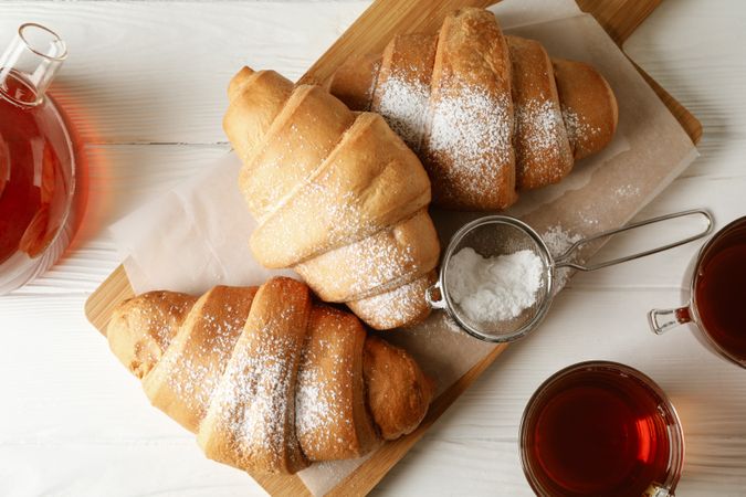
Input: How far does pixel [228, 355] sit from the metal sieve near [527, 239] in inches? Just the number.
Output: 6.0
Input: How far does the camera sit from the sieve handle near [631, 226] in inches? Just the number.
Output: 18.6
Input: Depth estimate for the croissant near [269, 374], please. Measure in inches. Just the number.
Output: 17.3
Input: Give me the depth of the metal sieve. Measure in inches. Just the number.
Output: 18.7
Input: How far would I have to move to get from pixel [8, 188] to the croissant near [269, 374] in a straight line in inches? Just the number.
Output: 5.6
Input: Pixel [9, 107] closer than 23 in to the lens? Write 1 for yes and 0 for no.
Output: 1
